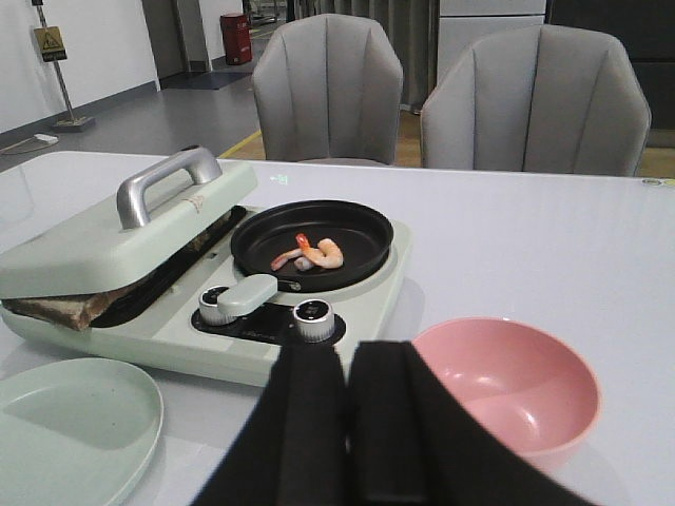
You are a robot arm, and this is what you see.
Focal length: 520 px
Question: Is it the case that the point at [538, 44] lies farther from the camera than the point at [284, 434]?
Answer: Yes

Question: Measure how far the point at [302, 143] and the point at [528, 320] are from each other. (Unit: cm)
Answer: About 140 centimetres

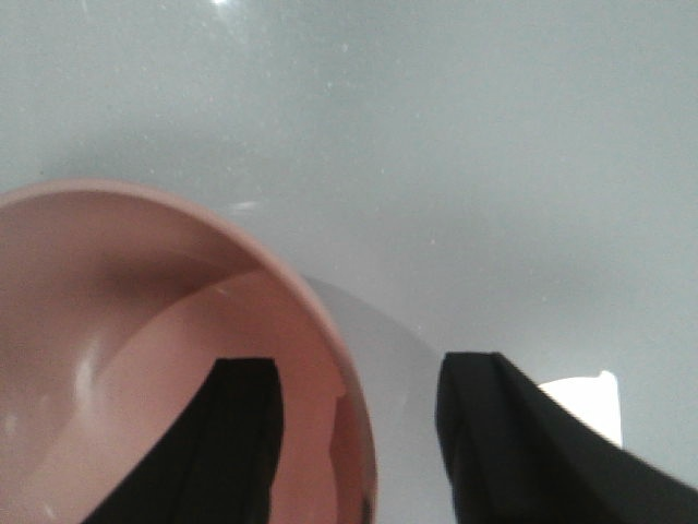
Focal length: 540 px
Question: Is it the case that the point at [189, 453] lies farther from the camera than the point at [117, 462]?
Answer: No

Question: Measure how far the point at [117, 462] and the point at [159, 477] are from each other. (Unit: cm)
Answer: About 10 centimetres

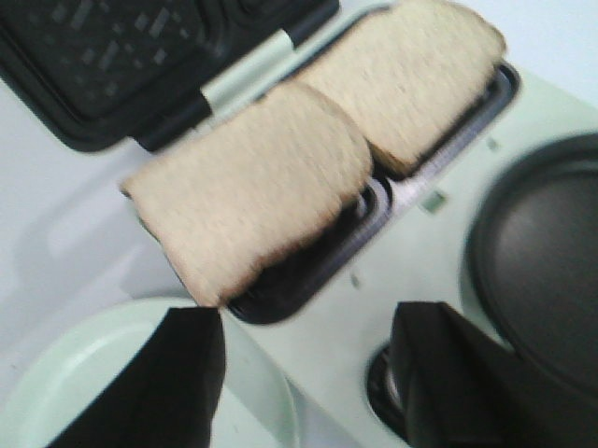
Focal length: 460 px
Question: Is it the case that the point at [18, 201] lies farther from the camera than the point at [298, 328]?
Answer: Yes

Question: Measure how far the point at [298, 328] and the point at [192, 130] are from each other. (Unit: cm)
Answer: About 15 centimetres

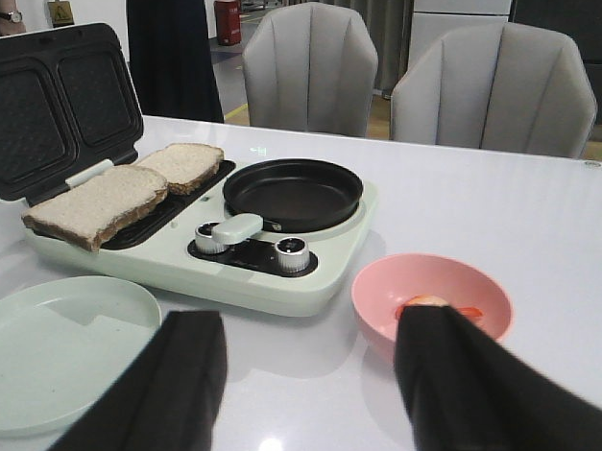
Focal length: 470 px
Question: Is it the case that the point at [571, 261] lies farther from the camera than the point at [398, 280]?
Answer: Yes

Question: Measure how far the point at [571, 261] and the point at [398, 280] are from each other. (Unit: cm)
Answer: About 24 centimetres

